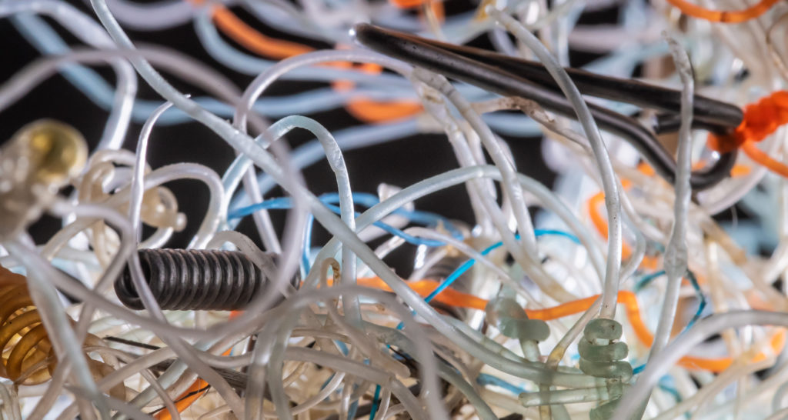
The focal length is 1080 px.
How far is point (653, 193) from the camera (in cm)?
7.3
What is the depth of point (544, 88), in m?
0.058
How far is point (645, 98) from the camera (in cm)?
6.1
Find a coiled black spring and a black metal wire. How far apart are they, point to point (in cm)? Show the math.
Coiled black spring: at (197, 279), depth ≈ 5.2 cm
Black metal wire: at (552, 99), depth ≈ 5.8 cm
Difference in the image plane ≈ 2.0 cm
Depth difference = 5.8 - 5.2 = 0.6 cm
Total distance = √(difference in the image plane² + depth difference²) = √(2.0² + 0.6²) = 2.1 cm
